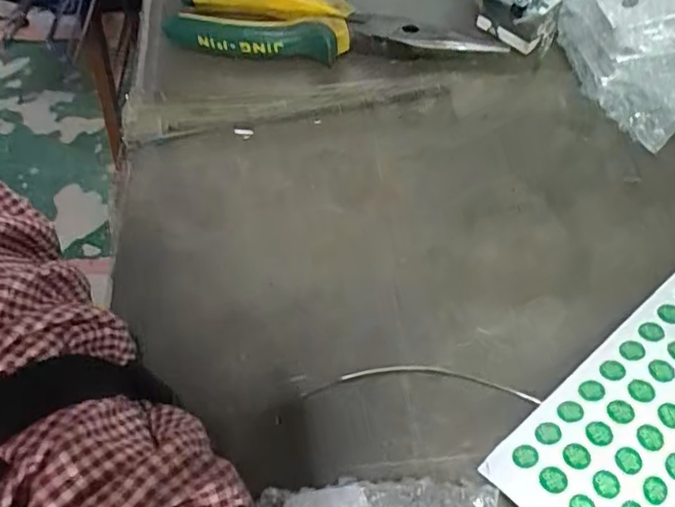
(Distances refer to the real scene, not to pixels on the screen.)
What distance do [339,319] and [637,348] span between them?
125 mm

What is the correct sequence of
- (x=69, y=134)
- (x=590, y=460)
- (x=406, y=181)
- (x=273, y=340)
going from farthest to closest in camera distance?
(x=69, y=134), (x=406, y=181), (x=273, y=340), (x=590, y=460)

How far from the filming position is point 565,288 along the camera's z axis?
0.878 ft

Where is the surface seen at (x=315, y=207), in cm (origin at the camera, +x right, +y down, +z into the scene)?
(-1.1, -2.4, 29.8)

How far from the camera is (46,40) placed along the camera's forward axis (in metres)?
1.573

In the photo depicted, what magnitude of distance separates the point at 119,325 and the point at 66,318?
2.2 cm

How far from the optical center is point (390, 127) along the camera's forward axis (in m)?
0.329

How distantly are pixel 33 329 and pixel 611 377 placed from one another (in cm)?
22.0

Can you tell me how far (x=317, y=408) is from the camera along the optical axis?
24.8 cm

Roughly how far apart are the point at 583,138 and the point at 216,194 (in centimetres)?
19.6

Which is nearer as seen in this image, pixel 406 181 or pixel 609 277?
pixel 609 277

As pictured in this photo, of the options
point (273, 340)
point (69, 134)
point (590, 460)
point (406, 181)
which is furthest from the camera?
point (69, 134)

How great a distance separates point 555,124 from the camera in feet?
1.038

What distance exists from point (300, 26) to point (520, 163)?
149mm

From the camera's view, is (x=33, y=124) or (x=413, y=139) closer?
(x=413, y=139)

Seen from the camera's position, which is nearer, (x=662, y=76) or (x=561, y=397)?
(x=561, y=397)

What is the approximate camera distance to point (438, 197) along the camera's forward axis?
0.992 feet

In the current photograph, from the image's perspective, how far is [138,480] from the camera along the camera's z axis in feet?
0.552

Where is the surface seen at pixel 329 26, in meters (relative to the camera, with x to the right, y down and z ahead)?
(-0.004, -0.130, 0.337)

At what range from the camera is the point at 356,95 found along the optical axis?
1.074 feet

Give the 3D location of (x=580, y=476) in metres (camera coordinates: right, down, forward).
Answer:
(0.089, 0.081, 0.215)

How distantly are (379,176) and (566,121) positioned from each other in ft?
0.351

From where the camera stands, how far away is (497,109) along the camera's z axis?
0.328m
